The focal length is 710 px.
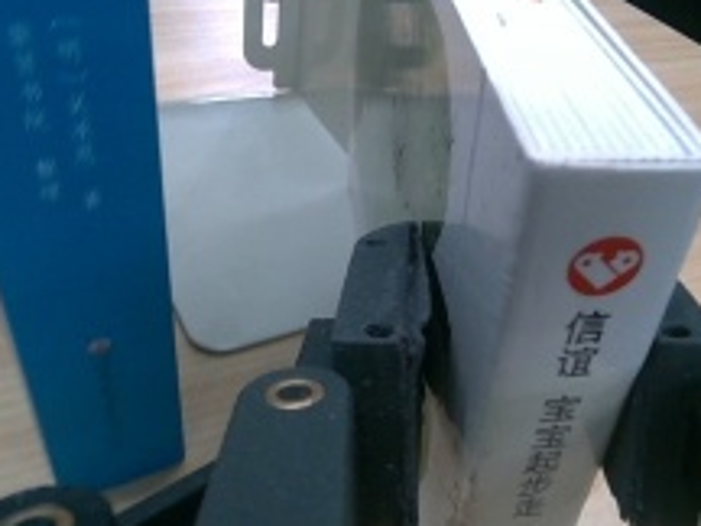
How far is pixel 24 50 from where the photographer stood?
3.88 inches

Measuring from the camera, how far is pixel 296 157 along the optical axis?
276 mm

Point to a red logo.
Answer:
(605, 267)

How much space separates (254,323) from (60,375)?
3.00 inches

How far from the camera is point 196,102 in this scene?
0.30m

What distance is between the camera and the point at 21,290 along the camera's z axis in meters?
0.12

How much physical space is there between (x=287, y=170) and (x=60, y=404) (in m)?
0.14

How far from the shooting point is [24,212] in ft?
0.38

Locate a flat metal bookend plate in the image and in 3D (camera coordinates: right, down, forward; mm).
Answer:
[245, 228], at (-34, -12, 241)

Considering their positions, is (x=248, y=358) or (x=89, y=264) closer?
(x=89, y=264)

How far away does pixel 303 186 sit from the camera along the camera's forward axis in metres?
0.26

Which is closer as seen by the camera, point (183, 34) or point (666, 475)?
point (666, 475)

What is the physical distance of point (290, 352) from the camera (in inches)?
8.07

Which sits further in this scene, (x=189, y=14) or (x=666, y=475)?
(x=189, y=14)

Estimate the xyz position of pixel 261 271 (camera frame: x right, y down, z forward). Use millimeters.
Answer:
(-27, 2, 227)

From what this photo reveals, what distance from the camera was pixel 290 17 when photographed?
0.29 meters

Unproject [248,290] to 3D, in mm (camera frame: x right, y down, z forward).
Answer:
(-30, 8, 220)

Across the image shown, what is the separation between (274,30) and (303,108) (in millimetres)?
35

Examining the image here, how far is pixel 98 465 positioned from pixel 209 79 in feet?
0.65
